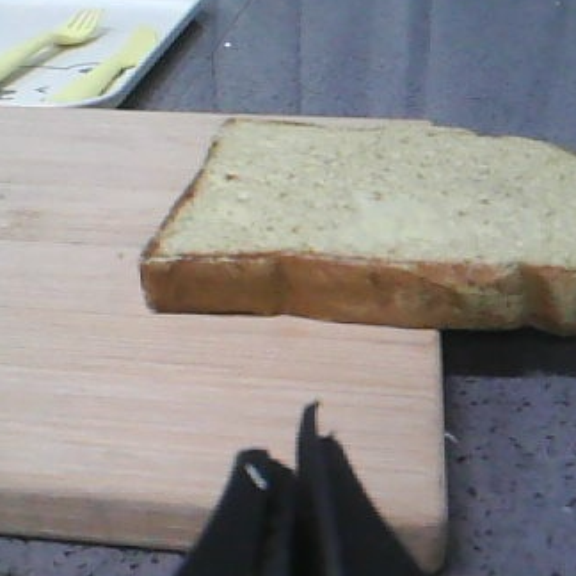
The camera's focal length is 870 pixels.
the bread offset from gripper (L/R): right by 3.2 cm
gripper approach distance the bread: 15.6 cm
